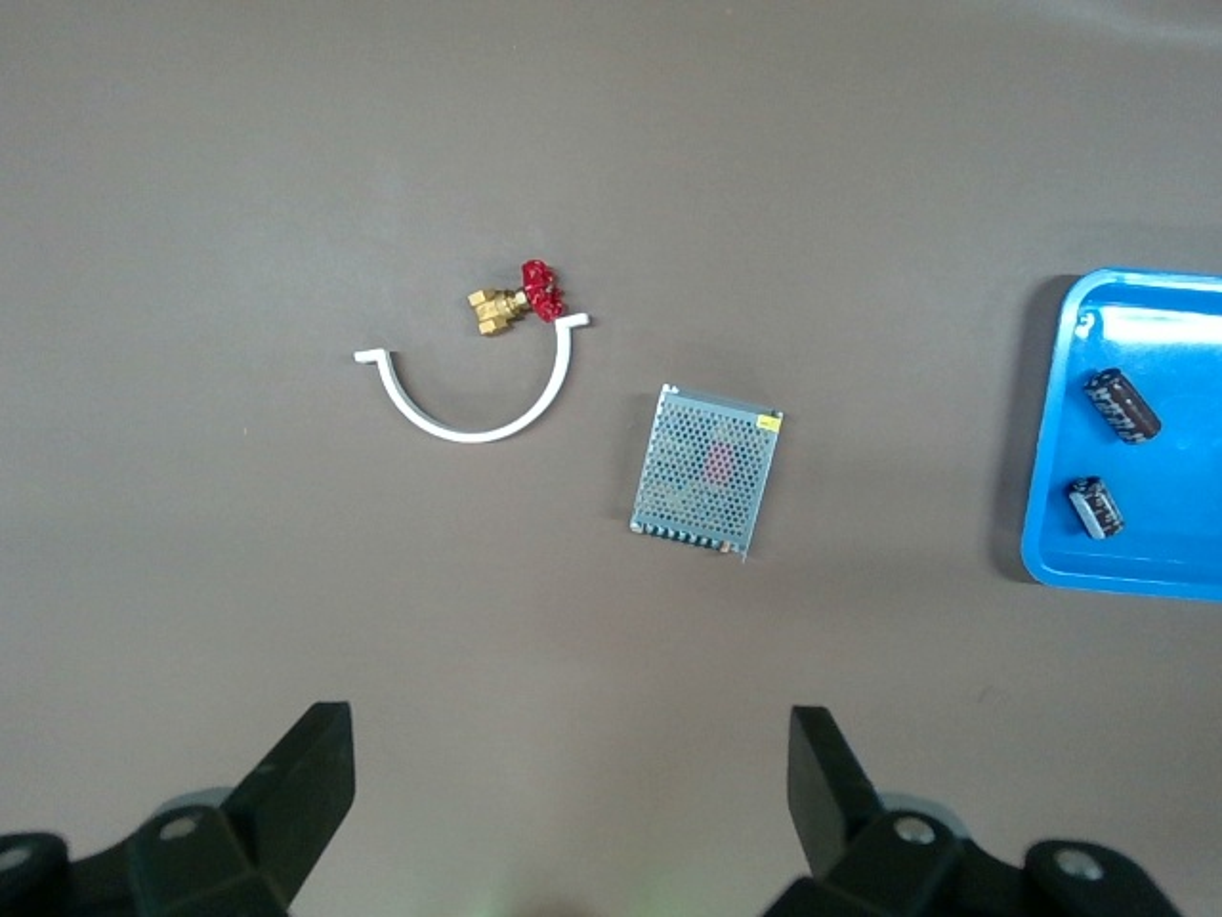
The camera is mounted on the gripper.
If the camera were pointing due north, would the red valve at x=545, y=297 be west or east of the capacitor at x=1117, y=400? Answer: west
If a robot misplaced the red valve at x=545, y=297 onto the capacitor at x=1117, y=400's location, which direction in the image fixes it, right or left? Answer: left
